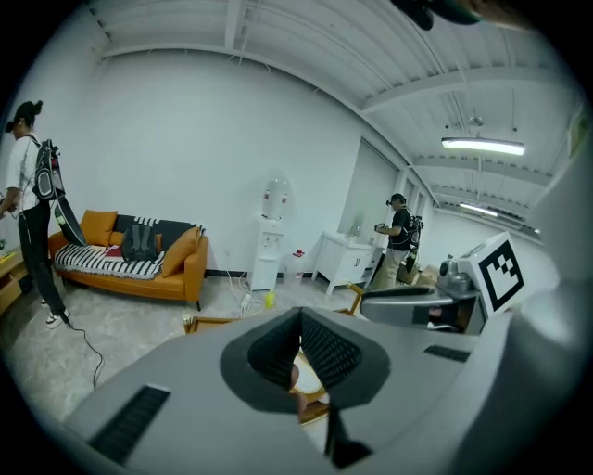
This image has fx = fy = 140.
Q: How much greater is the camera distance to point (x=305, y=173) than to point (x=252, y=151)? (Unit: cm)
A: 32 centimetres
Q: Now find how far point (x=305, y=173) is from point (x=252, y=151). (Unit: cm)
A: 70 centimetres
Q: What distance is point (x=320, y=262) from the camera at? (Unit: cm)
A: 212 centimetres
